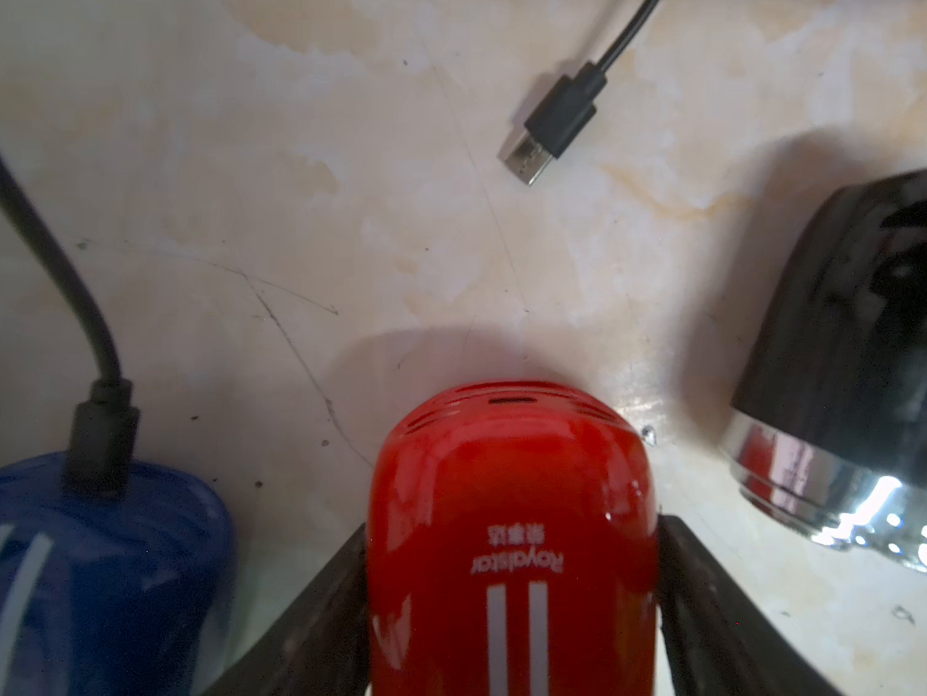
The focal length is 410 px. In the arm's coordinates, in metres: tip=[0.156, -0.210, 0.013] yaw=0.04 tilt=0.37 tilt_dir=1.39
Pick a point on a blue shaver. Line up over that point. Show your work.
Blue shaver: pixel (68, 567)
Spot straight below the gripper: (514, 549)
Offset right in the picture ≈ -0.074 m
Offset up in the picture ≈ 0.016 m (as if seen from straight overhead; perspective puts the point's pixel below the landing spot)
Picture right, in the arm's axes = (cos(yaw), sin(yaw)) = (cos(0.04), sin(0.04)) = (0.999, 0.040)
Picture up, in the arm's axes = (-sin(yaw), cos(yaw)) = (-0.040, 0.999)
Move = offset right × picture right + offset up × picture up = -0.074 × (0.999, 0.040) + 0.016 × (-0.040, 0.999) = (-0.075, 0.013) m
Goal = tip + move = (0.156, -0.210) + (-0.075, 0.013) = (0.081, -0.197) m
Length of the move = √((-0.075)² + 0.013²) = 0.076 m
Lined up before the move (within 0.02 m)? 0.076 ≥ 0.02, so no
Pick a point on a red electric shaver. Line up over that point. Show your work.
Red electric shaver: pixel (514, 503)
Spot straight below the gripper: (514, 549)
Offset right in the picture ≈ -0.002 m
Offset up in the picture ≈ 0.025 m
Picture right, in the arm's axes = (cos(yaw), sin(yaw)) = (cos(0.04), sin(0.04)) = (0.999, 0.040)
Picture up, in the arm's axes = (-sin(yaw), cos(yaw)) = (-0.040, 0.999)
Move = offset right × picture right + offset up × picture up = -0.002 × (0.999, 0.040) + 0.025 × (-0.040, 0.999) = (-0.003, 0.025) m
Goal = tip + move = (0.156, -0.210) + (-0.003, 0.025) = (0.153, -0.185) m
Length of the move = √((-0.003)² + 0.025²) = 0.025 m
Lined up before the move (within 0.02 m)? 0.025 ≥ 0.02, so no
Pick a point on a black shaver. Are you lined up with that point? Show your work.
Black shaver: pixel (902, 371)
Spot straight below the gripper: (514, 549)
Offset right in the picture ≈ 0.064 m
Offset up in the picture ≈ 0.044 m
Picture right, in the arm's axes = (cos(yaw), sin(yaw)) = (cos(0.04), sin(0.04)) = (0.999, 0.040)
Picture up, in the arm's axes = (-sin(yaw), cos(yaw)) = (-0.040, 0.999)
Move = offset right × picture right + offset up × picture up = 0.064 × (0.999, 0.040) + 0.044 × (-0.040, 0.999) = (0.062, 0.047) m
Goal = tip + move = (0.156, -0.210) + (0.062, 0.047) = (0.218, -0.163) m
Length of the move = √(0.062² + 0.047²) = 0.078 m
Lined up (within 0.02 m)? 0.078 ≥ 0.02, so no
